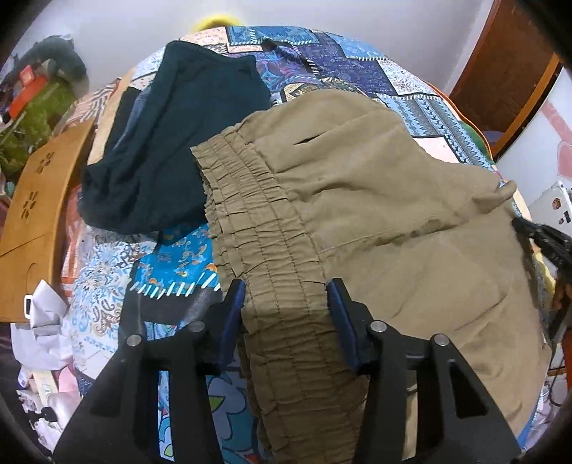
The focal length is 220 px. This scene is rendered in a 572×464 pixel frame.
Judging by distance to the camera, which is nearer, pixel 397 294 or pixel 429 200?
pixel 397 294

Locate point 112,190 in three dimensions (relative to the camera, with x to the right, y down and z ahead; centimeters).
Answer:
(-19.4, -4.4, 18.4)

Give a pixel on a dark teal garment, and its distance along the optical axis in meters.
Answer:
(171, 142), 0.232 meters

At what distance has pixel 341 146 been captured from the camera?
0.563ft

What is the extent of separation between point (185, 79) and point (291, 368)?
373 mm

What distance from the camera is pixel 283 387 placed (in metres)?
0.08

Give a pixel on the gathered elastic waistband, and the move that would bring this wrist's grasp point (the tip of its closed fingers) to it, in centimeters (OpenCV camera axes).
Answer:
(250,213), offset (-2.4, -4.5, 1.1)

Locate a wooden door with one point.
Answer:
[507, 60]

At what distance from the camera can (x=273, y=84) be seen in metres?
0.37

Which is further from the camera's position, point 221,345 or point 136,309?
point 136,309

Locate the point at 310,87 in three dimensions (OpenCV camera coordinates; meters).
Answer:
(0.034, -0.208, 0.272)

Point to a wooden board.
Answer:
[39,199]

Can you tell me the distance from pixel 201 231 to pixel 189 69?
0.858ft

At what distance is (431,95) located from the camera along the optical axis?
36.7 centimetres

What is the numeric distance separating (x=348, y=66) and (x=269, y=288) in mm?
549

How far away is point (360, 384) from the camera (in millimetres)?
81

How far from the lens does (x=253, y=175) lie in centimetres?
16.4

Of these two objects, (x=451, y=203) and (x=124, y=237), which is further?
(x=124, y=237)

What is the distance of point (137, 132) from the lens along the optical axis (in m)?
0.21

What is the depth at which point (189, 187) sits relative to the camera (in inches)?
8.82

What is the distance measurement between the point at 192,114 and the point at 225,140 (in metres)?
0.12
